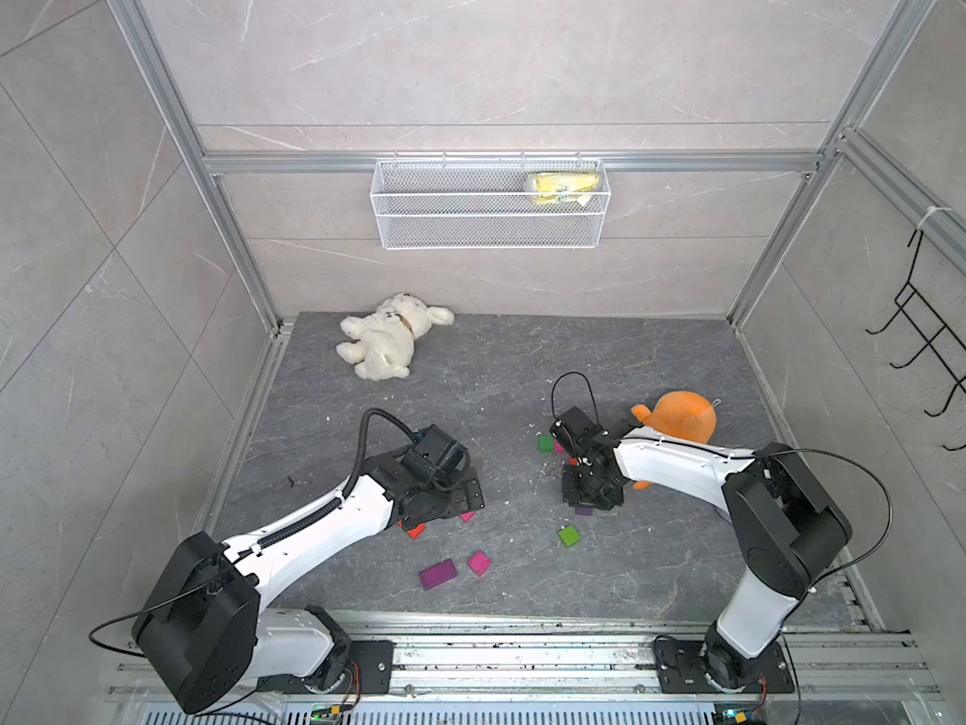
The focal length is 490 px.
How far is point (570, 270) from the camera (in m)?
1.153
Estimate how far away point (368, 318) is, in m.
1.083
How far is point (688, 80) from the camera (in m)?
0.840
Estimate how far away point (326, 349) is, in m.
1.179
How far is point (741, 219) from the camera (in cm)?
105.6
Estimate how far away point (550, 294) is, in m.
1.213
